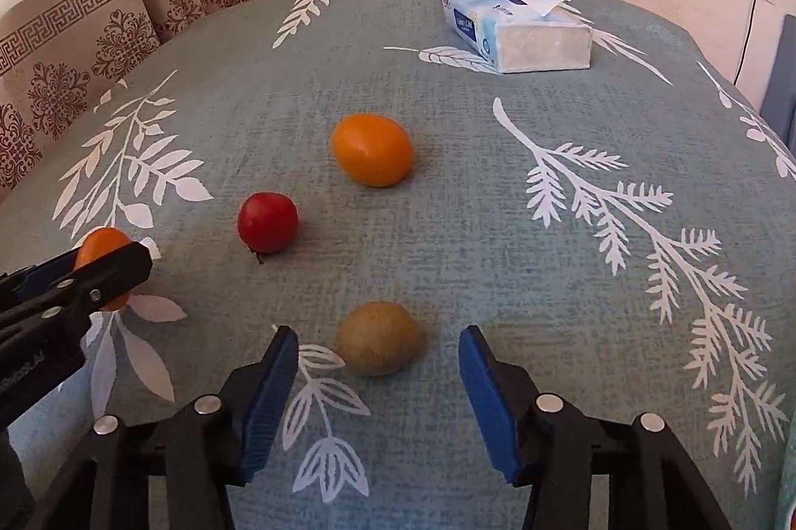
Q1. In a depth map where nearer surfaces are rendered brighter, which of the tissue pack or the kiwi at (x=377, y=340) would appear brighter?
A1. the kiwi

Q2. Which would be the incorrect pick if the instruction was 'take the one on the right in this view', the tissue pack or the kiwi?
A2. the kiwi

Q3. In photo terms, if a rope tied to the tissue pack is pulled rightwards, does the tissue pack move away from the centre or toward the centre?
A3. away from the centre

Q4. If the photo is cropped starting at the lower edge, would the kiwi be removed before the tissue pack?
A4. yes

